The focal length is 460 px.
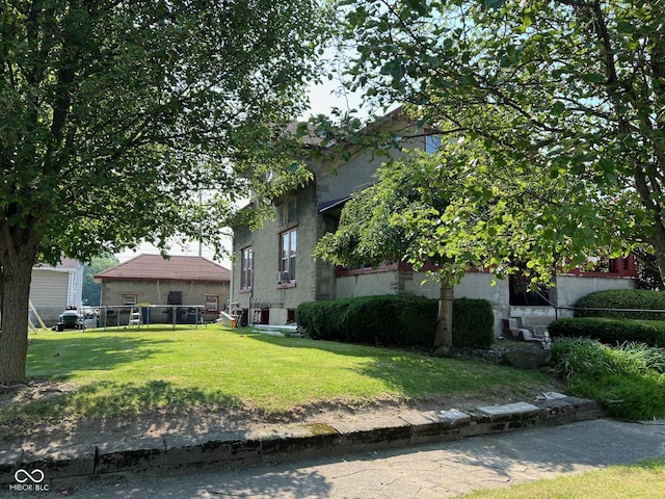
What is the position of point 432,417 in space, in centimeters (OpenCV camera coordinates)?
(119, 200, 554)

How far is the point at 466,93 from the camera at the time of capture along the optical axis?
3.49 m

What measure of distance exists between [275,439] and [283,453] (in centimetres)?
17

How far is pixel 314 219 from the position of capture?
16.0 meters

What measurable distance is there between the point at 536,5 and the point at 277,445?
4.59 meters

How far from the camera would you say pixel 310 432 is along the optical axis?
15.5 feet

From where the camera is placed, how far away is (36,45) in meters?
5.36

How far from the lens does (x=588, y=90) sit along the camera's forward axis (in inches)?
172

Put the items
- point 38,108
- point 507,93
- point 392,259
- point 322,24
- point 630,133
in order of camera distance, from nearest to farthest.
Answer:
point 630,133 → point 507,93 → point 38,108 → point 322,24 → point 392,259

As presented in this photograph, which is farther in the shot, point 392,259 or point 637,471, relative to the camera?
point 392,259

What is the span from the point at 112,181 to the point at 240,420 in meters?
3.00

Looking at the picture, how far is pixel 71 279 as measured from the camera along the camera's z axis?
89.8ft

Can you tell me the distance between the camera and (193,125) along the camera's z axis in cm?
646

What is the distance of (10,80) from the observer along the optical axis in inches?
216

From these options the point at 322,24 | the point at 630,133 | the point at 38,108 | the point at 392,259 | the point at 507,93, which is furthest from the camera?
the point at 392,259

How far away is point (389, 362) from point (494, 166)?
15.9ft

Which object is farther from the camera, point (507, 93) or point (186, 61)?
point (186, 61)

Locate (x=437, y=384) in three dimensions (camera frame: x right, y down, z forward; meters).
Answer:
(1.57, 2.00, 6.91)

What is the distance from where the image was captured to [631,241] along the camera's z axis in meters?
4.57

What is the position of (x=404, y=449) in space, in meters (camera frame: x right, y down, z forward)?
(0.79, 2.18, 5.06)

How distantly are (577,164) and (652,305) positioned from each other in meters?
13.3

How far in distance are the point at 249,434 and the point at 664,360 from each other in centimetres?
799

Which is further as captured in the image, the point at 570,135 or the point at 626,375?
the point at 626,375
